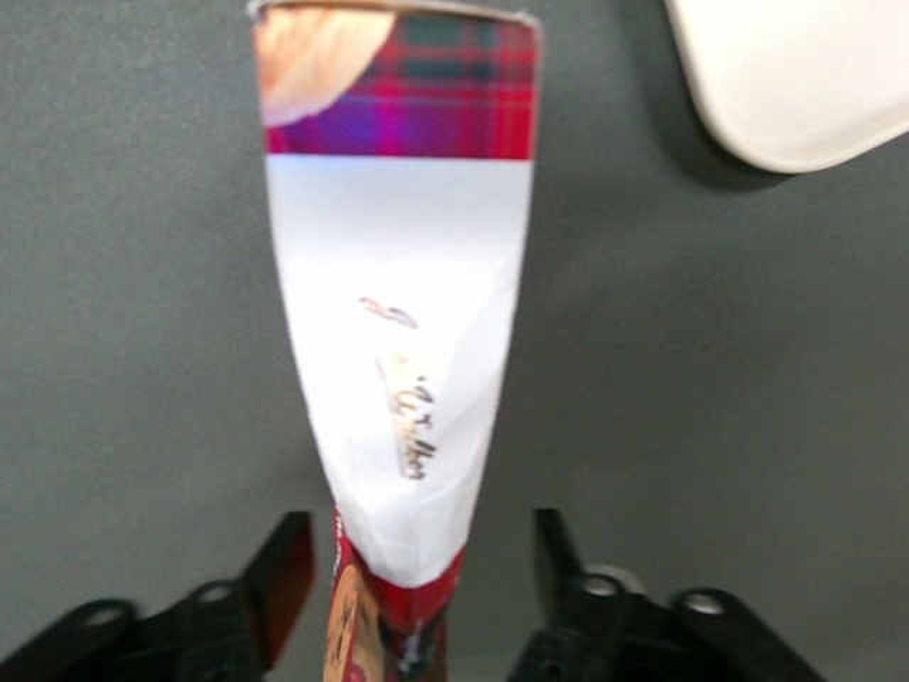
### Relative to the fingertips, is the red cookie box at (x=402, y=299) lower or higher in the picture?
higher

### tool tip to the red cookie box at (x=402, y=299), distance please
100 millimeters

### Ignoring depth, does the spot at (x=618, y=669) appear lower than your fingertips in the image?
yes

